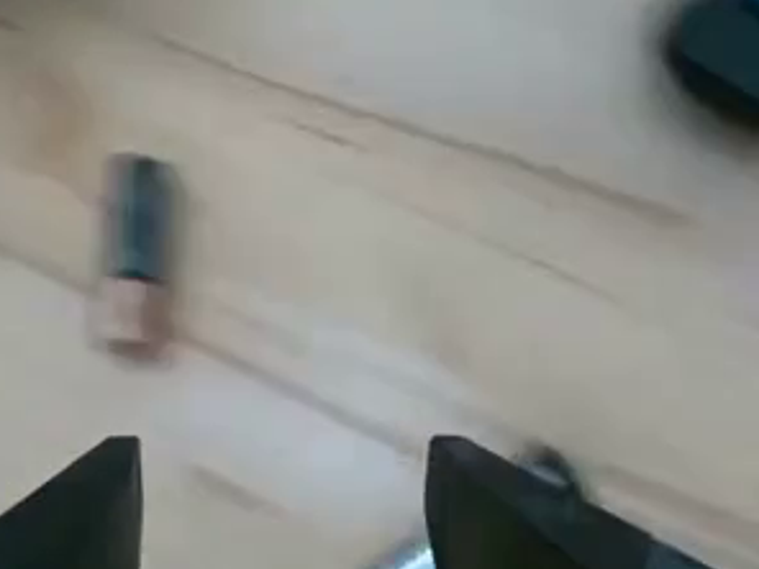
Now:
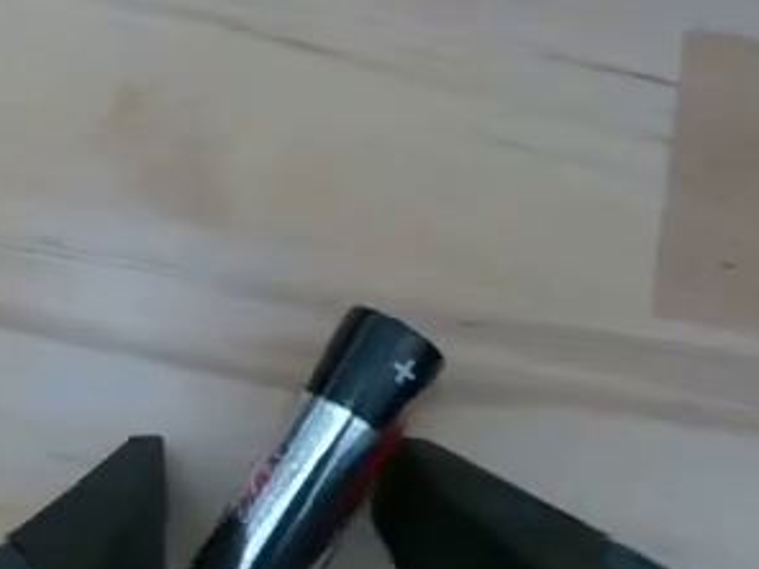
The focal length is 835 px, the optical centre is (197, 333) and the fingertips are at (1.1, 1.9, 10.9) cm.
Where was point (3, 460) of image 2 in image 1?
[289, 485]
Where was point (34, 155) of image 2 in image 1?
[352, 304]
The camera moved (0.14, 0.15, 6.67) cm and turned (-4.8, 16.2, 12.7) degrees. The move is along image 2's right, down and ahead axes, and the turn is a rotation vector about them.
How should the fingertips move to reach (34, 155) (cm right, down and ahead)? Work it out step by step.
Same point in image 1: (352, 304)
Lens distortion: small
Without the rotation = (352, 304) rotated by (4.8, -16.2, -12.7) degrees = (98, 227)
Shift in y = 227 - 155 = 72 px
Pixels from centre = 227 - 333 = -106 px
Depth = (focal length * move down - pixels from centre * move ahead) / shift = (835 * 0.15 - (-106) * 6.67) / 72 = (125.25 - (-707.02)) / 72 = 832.27 / 72 = 11.6 cm
Right of the camera = (x - centre x) * depth / focal length = (34 - 197) * 11.6 / 835 = -2.3 cm
Down from the camera = (y - centre y) * depth / focal length = (155 - 333) * 11.6 / 835 = -2.5 cm
Offset = (right, down, depth) - fingertips = (-2.3, -2.5, 11.6) - (1.1, 1.9, 10.9) = (-3.4, -4.4, 0.7) cm
Would closing now pinch that exact spot? no
